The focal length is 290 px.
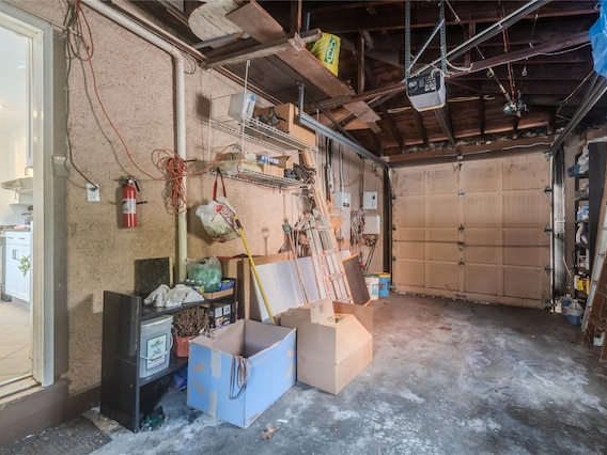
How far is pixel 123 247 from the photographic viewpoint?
212 centimetres

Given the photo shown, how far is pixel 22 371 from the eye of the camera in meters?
2.13

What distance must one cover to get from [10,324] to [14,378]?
2075mm

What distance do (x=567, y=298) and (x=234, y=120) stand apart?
5095 mm

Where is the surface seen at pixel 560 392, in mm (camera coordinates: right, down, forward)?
(1989, 1279, 2210)

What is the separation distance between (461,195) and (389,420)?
464 centimetres

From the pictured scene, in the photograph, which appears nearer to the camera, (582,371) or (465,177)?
(582,371)

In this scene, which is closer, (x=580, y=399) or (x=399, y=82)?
(x=580, y=399)

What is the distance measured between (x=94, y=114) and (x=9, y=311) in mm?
3500

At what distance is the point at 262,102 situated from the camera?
3531 millimetres

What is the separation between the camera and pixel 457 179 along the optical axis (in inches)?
214

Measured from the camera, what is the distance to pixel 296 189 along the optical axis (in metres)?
3.98

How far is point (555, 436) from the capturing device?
1.73m

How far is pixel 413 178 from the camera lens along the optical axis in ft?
19.3

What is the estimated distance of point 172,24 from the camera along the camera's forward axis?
2433 mm

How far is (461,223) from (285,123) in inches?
159

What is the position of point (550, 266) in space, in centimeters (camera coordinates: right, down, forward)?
(407, 64, 470)

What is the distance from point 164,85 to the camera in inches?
94.4

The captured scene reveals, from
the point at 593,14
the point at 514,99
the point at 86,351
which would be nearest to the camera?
the point at 86,351

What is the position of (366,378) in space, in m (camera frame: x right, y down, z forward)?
(0.53, 1.28, 2.44)

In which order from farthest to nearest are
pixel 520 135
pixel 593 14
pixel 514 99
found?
pixel 520 135
pixel 514 99
pixel 593 14

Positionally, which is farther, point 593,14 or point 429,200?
point 429,200

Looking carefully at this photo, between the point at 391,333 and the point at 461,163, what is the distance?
12.1 feet
